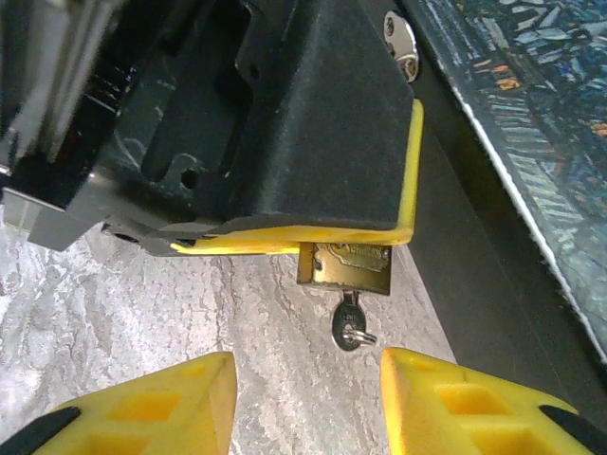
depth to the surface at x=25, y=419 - 5.8 inches
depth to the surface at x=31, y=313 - 6.4 inches
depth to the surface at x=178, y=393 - 2.8 inches
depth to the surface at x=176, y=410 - 2.5 inches
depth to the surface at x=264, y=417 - 5.7 inches
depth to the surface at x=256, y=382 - 5.8 inches
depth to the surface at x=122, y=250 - 6.7 inches
